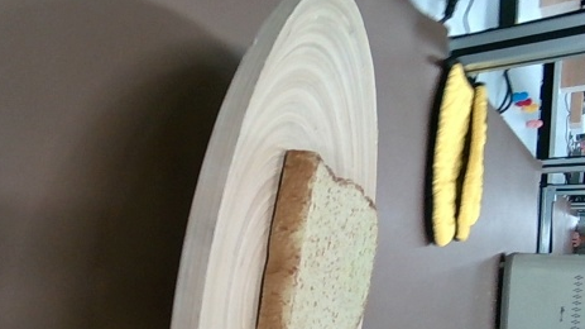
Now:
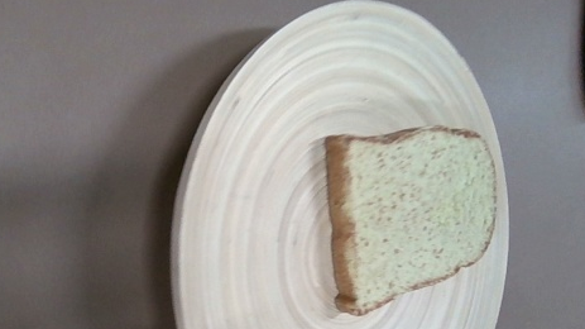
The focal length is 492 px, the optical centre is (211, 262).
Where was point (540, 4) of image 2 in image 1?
[403, 136]
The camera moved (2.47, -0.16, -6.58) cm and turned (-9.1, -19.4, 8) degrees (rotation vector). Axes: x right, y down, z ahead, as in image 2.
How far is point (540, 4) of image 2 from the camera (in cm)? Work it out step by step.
Same point in image 1: (403, 136)
Lens distortion: small
With the camera's turn undone = (403, 136) rotated by (9.1, 19.4, -8) degrees = (624, -41)
Disparity in x = 624 − 540 = 84 px
Pixels from centre = 624 − 211 = 413 px
Depth = (focal length × move right − pixels from centre × move ahead) / disparity = (492 × 2.47 − 413 × (-6.58)) / 84 = (1215.24 − (-2717.54)) / 84 = 3932.78 / 84 = 46.8 cm
